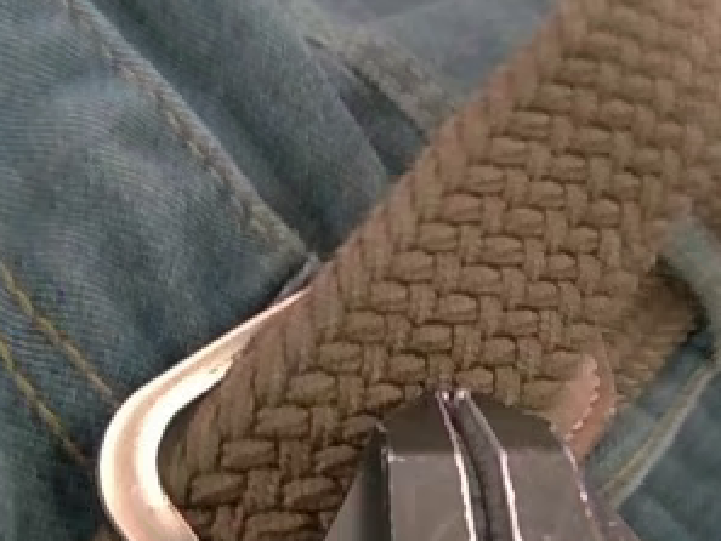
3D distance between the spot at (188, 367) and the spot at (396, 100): 66 millimetres
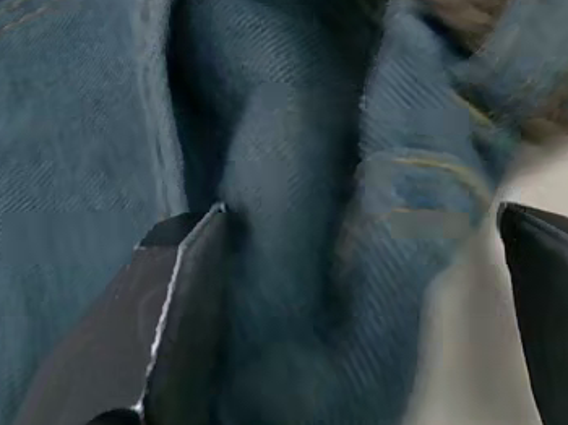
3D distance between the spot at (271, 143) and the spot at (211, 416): 39 millimetres
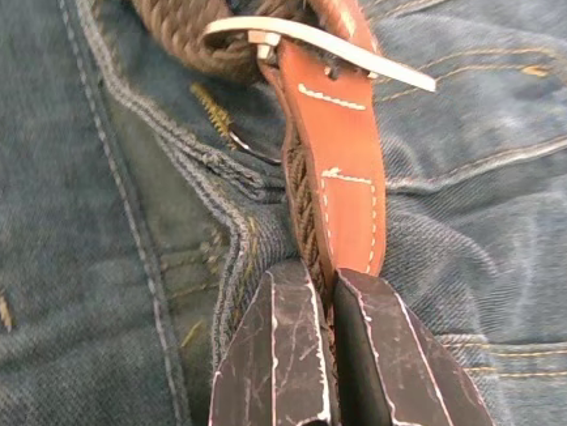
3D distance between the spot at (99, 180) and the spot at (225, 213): 37 millimetres
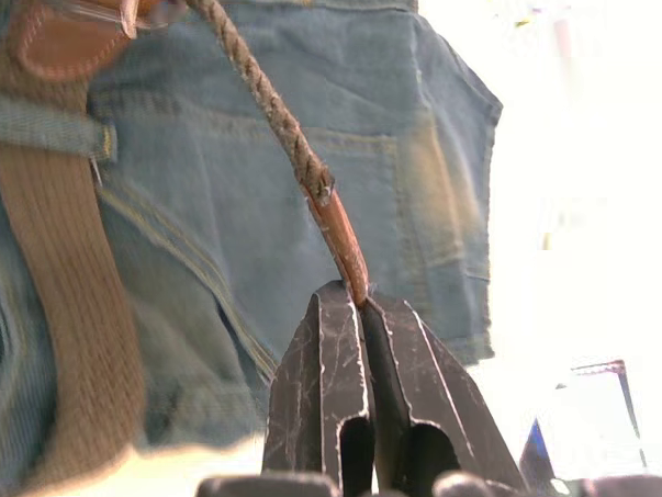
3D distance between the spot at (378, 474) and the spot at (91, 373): 106 millimetres
